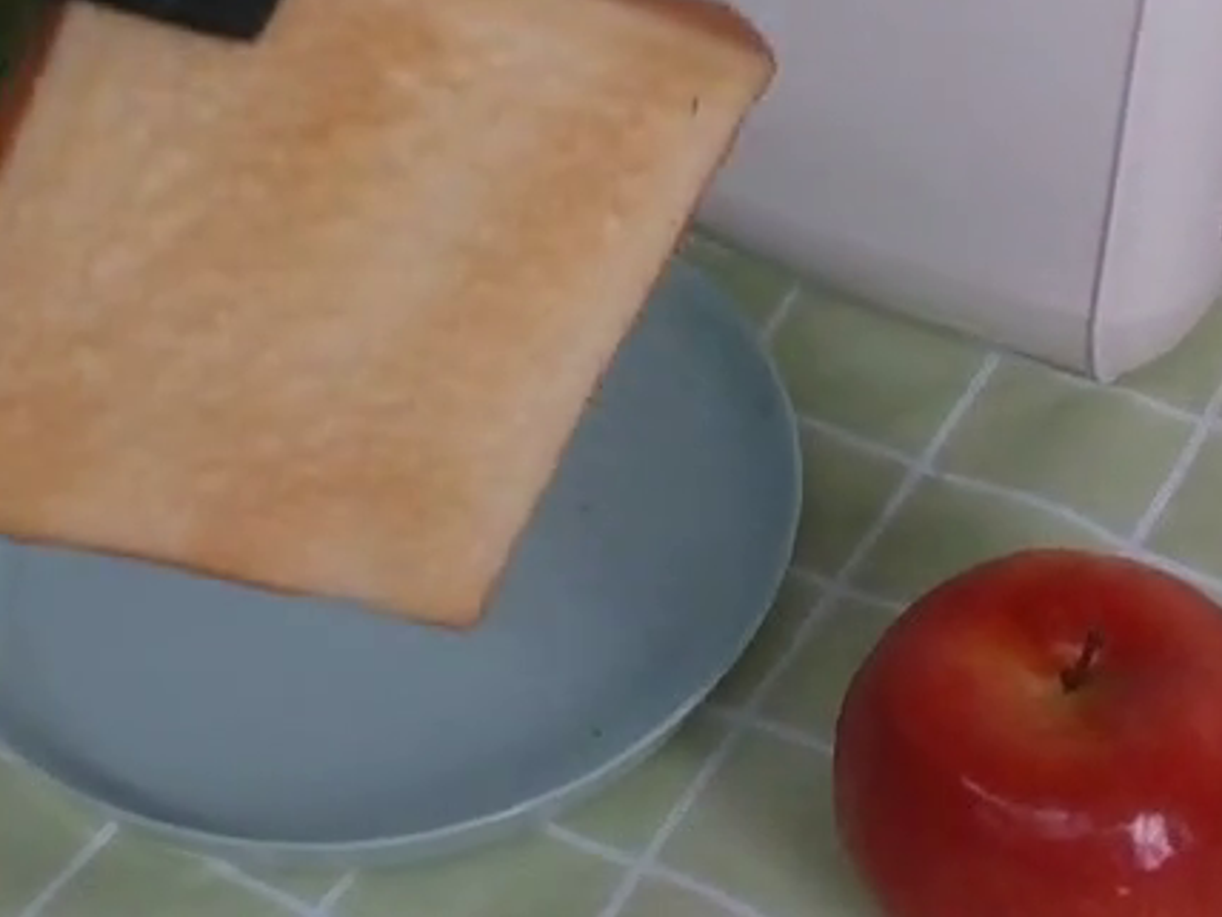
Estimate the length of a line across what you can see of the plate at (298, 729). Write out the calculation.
Actual size ≈ 16.9 cm
Opposite edges: (19, 753), (801, 474)
Apparent size = √((801 - 19)² + (753 - 474)²) = 830 px
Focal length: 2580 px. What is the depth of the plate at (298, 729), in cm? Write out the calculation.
Depth = focal length · actual size / apparent size = 2580 · 16.9 / 830 = 52.5 cm
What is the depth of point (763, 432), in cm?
54.7
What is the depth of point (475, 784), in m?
0.50
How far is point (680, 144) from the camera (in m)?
0.38
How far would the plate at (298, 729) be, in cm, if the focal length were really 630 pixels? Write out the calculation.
Depth = focal length · actual size / apparent size = 630 · 16.9 / 830 = 12.8 cm
